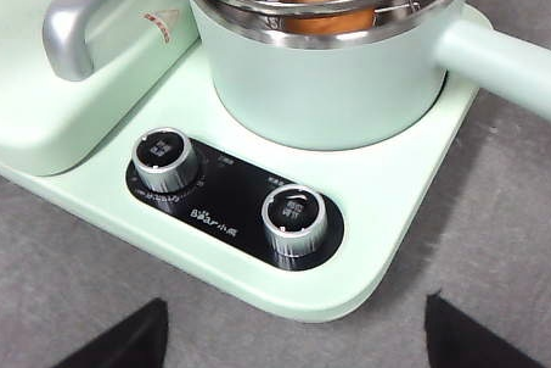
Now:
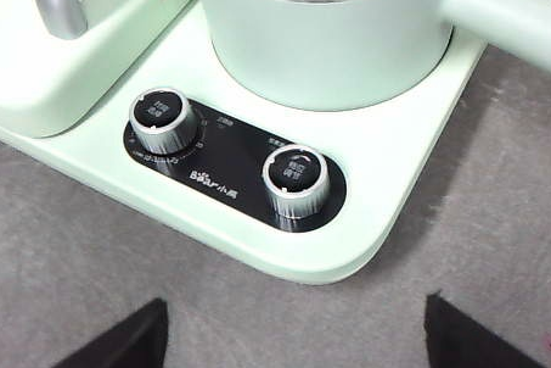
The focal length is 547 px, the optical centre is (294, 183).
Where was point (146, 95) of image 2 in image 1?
[149, 135]
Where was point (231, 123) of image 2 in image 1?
[232, 162]
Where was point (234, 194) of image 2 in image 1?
[233, 232]
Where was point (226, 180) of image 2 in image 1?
[226, 219]
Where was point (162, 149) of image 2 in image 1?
[163, 187]
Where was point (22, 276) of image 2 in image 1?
[22, 312]
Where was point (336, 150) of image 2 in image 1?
[334, 189]
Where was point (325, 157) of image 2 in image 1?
[323, 197]
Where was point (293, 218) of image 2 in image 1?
[292, 257]
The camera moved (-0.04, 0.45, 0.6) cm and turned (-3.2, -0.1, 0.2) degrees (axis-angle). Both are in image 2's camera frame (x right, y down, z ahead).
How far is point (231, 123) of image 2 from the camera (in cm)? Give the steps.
Same point in image 1: (232, 162)
Lens distortion: small
Without the rotation = (232, 162) rotated by (3.2, 0.1, -0.2) degrees = (233, 132)
Parallax in y = 132 - 123 = 9 px, too small to triangulate
Depth ≈ 31.6 cm
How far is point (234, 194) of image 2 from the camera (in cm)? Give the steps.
Same point in image 1: (233, 232)
Lens distortion: small
Without the rotation = (233, 232) rotated by (3.2, 0.1, -0.2) degrees = (234, 202)
Parallax in y = 202 - 194 = 8 px, too small to triangulate
Depth ≈ 29.1 cm
